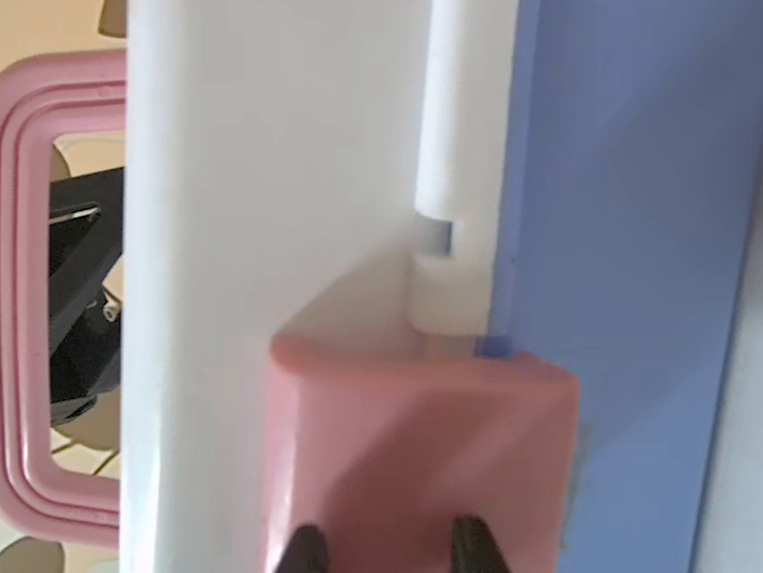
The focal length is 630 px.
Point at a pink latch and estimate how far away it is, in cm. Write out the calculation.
Location: (420, 427)
Opposite edges: (264, 501), (562, 526)
Size in pixels = √((562 - 264)² + (526 - 501)²) = 299 px
Real size ≈ 4.2 cm
Distance = focal length × real size / size in pixels = 630 × 4.2 / 299 = 8.8 cm
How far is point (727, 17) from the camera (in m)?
0.13
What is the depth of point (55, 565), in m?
0.70
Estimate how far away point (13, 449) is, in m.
0.17
